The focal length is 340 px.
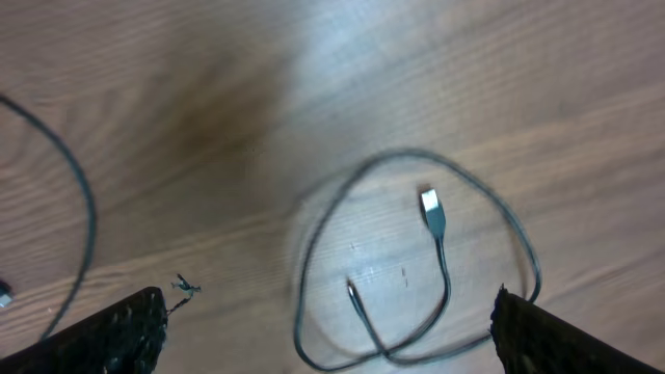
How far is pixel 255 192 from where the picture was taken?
0.873ft

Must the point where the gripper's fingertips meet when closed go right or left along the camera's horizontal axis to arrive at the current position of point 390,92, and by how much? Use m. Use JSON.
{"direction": "right", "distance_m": 0.043}

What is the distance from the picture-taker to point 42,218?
0.26 meters

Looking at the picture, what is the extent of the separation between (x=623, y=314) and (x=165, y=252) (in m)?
0.46

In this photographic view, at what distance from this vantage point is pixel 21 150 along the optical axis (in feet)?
0.78

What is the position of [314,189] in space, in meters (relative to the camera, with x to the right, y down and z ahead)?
(-0.015, 0.002, 0.271)

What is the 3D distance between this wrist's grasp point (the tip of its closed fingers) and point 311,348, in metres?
0.26

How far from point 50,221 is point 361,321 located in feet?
0.89

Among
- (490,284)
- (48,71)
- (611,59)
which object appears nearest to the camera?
(48,71)

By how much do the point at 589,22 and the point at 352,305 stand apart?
0.975 feet

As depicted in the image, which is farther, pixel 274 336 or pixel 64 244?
pixel 274 336

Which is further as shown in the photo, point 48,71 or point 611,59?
point 611,59

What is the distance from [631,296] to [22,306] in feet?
1.88

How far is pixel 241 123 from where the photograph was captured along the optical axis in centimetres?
24.7

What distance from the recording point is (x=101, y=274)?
0.28m

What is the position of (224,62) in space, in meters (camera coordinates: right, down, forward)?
(-0.075, -0.086, 0.233)

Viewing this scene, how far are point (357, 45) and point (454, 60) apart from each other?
0.07 meters

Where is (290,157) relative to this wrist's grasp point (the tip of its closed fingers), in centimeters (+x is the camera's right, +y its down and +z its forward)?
(-3.2, -5.7, 16.5)

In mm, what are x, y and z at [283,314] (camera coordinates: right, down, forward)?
(-46, 116, 308)

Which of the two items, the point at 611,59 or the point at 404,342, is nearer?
the point at 611,59

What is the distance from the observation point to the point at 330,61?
239 millimetres

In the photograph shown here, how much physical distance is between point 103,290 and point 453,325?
1.056 ft

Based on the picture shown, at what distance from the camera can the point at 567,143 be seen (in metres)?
0.28

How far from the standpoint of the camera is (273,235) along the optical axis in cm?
28.0

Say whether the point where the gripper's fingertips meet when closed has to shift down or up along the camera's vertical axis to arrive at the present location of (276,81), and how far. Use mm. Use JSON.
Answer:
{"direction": "up", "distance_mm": 109}

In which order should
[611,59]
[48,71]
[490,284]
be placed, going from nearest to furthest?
[48,71] → [611,59] → [490,284]

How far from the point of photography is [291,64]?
238 millimetres
